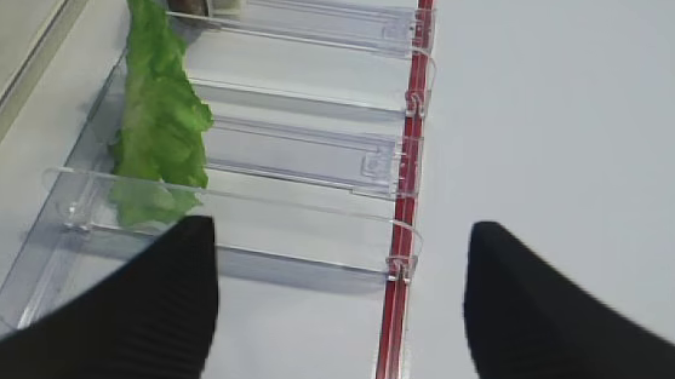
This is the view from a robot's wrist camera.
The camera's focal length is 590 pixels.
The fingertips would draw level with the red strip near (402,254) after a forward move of 15.5 centimetres.
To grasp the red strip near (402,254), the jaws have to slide right.
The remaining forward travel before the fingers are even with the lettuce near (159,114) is 14.6 centimetres.
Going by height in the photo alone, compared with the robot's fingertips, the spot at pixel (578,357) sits lower.
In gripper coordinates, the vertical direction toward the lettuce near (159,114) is down.
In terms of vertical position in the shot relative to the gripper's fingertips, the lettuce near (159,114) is further up.
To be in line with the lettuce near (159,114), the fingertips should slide 8.4 centimetres left.
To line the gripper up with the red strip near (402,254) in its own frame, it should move 2.9 centimetres right and 10.5 centimetres down.
